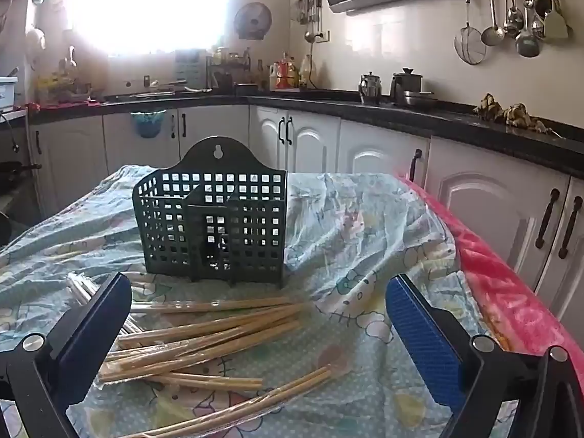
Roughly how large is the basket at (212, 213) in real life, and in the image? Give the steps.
Actual span ≈ 17.5 cm
Edge pixels: (206, 278), (212, 137)
Span in the image = sqrt((212 - 206)^2 + (278 - 137)^2) = 141 px
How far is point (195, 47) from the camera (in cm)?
205.9
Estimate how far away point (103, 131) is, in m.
1.471
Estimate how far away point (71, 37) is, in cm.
164.4
